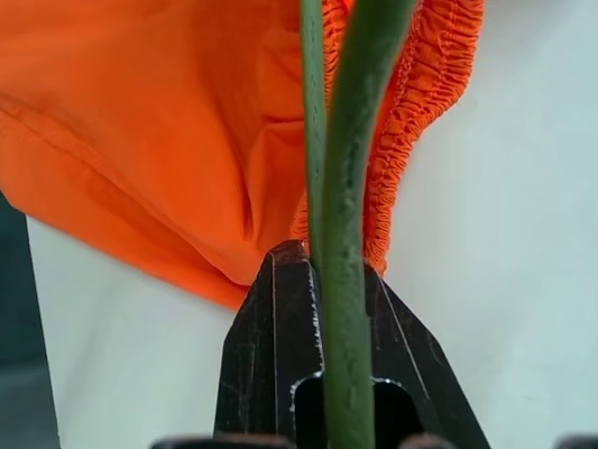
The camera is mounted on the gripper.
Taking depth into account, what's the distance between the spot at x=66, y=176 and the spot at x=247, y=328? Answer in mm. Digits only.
145
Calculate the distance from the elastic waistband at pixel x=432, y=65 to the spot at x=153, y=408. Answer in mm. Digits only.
170
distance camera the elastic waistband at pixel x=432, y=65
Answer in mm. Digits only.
96
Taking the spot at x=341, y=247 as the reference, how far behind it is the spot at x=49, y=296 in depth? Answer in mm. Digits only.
116
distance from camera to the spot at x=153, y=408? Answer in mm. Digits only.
185
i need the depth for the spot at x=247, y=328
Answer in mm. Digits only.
66
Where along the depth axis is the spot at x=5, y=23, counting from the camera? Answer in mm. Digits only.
171
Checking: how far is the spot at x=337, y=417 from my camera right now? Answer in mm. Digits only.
57
